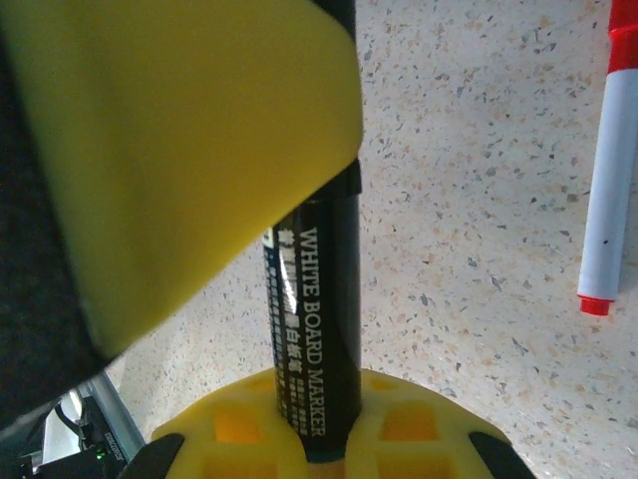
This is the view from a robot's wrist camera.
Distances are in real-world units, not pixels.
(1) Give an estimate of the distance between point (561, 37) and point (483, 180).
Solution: 5.2 cm.
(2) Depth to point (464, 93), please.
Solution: 15.4 cm.
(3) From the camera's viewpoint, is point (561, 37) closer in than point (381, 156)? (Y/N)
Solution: Y.
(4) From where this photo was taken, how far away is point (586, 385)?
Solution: 12.6 cm.
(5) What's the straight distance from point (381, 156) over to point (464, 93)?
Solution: 4.4 cm.
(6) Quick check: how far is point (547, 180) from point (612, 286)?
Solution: 4.0 cm.
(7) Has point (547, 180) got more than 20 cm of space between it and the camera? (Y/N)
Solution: N.
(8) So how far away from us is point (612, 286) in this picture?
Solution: 11.5 cm.
